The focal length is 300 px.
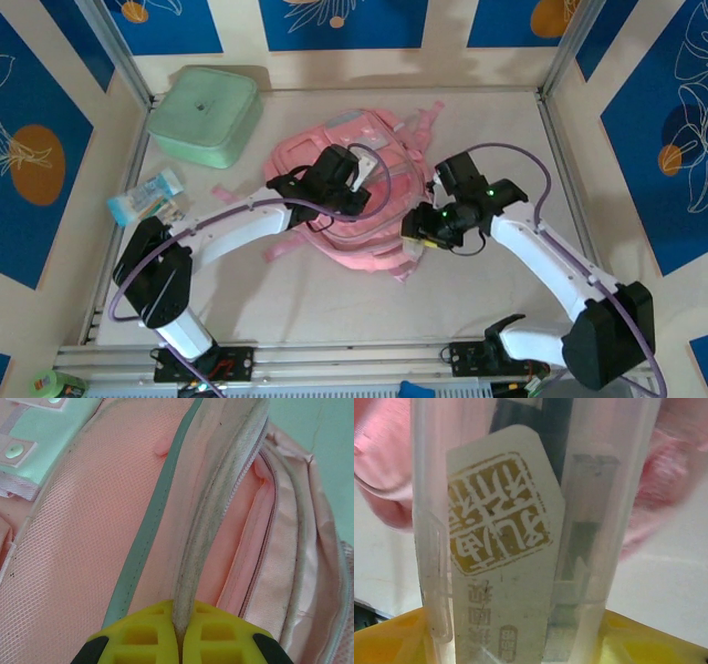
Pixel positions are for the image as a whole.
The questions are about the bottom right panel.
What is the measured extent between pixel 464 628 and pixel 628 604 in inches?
6.73

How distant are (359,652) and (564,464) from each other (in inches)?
2.61

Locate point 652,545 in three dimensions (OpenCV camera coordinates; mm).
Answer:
(78, 9, 198)

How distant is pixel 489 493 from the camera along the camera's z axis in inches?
2.65

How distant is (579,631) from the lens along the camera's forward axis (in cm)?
8.1

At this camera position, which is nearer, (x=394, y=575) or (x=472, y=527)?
(x=472, y=527)

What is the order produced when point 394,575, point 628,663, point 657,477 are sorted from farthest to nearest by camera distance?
point 394,575 → point 657,477 → point 628,663

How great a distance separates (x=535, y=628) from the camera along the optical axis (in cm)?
7.8

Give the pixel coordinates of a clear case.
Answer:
[533, 488]

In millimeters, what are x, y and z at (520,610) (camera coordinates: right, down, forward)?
(-3, 20, 76)

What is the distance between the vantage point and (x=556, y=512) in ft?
0.231

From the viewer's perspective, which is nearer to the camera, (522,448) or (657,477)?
(522,448)

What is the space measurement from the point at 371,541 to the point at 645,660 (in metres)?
0.363

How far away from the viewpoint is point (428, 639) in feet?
0.255

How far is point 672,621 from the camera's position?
210 mm

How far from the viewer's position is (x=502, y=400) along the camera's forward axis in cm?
6.5

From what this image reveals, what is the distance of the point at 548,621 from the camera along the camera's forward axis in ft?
0.256

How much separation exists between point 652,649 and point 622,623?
11mm
